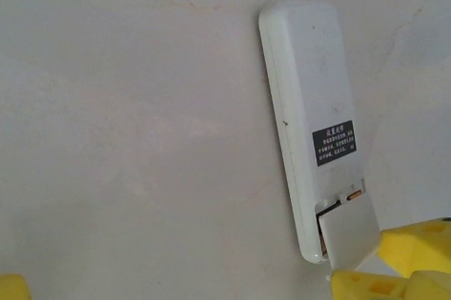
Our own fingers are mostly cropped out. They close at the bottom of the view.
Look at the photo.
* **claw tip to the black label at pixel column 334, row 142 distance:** 121 mm
